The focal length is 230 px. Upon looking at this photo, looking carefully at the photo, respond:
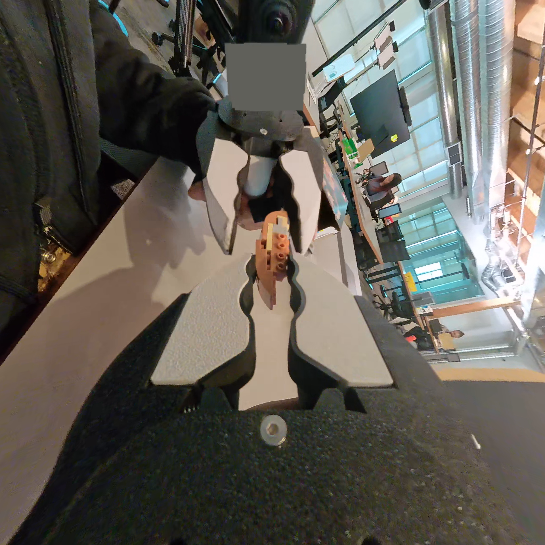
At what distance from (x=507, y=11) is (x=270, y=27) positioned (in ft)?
17.378

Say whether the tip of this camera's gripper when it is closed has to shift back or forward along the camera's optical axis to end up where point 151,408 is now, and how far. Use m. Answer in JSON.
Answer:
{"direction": "back", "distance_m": 0.087}

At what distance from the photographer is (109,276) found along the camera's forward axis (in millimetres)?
186

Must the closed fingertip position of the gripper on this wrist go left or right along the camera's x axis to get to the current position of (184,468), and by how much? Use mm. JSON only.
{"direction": "left", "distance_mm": 16}

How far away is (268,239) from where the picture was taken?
0.457 feet

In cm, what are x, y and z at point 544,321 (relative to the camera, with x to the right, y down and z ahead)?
(549.7, 98.6, 462.9)

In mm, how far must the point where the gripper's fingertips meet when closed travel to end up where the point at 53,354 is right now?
153

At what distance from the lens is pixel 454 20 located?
12.016 feet

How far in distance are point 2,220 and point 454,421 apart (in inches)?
7.64

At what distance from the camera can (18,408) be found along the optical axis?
12.8 cm

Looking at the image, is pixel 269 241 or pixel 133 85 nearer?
pixel 269 241

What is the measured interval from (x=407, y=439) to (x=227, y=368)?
0.152ft

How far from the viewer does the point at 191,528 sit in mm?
38

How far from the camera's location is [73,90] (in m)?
0.119

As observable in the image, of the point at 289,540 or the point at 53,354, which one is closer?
the point at 289,540

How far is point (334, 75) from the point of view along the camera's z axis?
181.9 centimetres

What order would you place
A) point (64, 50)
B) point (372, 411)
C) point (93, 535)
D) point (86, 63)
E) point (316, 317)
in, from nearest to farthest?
point (93, 535), point (372, 411), point (316, 317), point (64, 50), point (86, 63)

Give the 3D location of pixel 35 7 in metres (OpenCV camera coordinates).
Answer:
(-0.096, -0.107, 0.092)

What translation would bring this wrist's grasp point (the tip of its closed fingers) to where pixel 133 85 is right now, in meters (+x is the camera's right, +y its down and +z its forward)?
(-0.144, -0.185, 0.093)

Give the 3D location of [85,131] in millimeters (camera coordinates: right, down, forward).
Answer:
(-116, -88, 142)

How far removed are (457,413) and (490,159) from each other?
21.647 feet

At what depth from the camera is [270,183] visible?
214 millimetres

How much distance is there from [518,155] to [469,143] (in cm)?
86.4

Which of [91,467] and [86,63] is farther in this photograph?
[86,63]

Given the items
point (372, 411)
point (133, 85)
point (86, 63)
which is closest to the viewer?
point (372, 411)

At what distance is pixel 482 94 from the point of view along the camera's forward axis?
3.937 meters

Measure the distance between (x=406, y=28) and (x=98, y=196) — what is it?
24.834 feet
